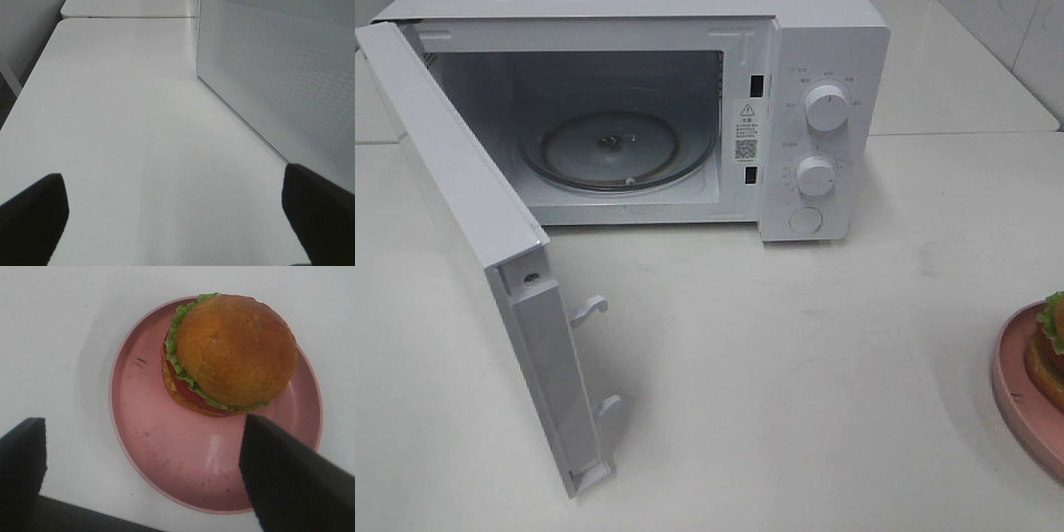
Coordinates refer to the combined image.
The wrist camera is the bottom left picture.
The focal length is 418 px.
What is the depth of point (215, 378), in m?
0.27
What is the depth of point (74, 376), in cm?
33.2
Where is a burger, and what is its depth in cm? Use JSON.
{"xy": [228, 354], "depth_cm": 25.9}
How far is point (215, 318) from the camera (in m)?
0.27
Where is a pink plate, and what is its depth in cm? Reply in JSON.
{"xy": [151, 434], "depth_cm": 30.8}
